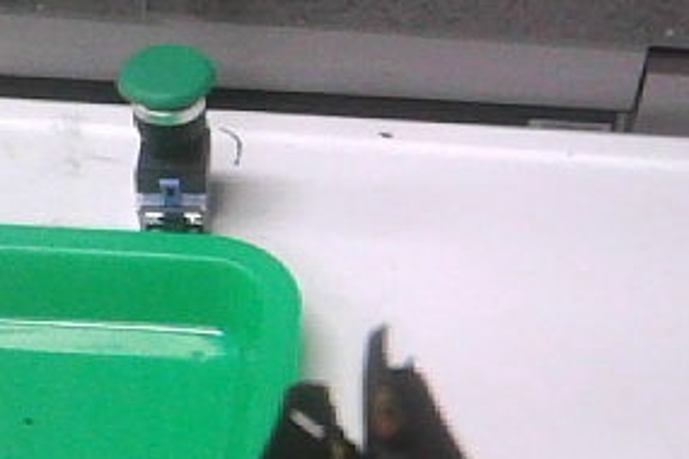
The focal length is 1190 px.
Prompt: Trimming one side off the image so that the green button at x=163, y=76 stays in, which side goes, the right or left?
A: left B: right
Response: B: right

Prompt: To slip past the green button at x=163, y=76 without contact, should the gripper travel along the right or left part of the frame?
A: left B: right
Response: B: right

